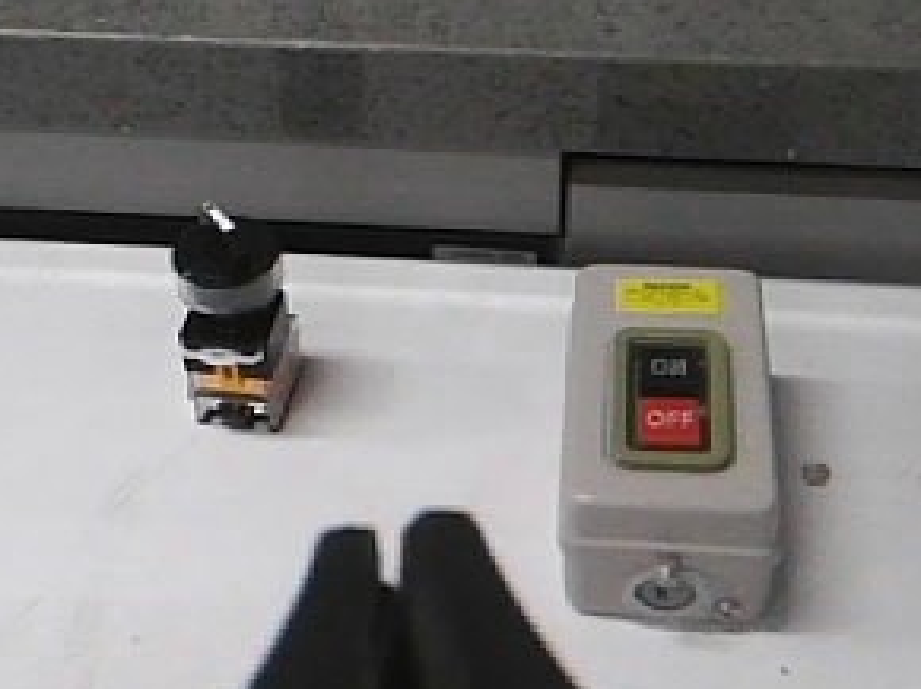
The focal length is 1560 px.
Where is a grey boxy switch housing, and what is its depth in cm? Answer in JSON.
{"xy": [671, 496], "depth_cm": 41.4}
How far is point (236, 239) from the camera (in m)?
0.479
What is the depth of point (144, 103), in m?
0.541
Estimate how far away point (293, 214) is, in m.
0.581
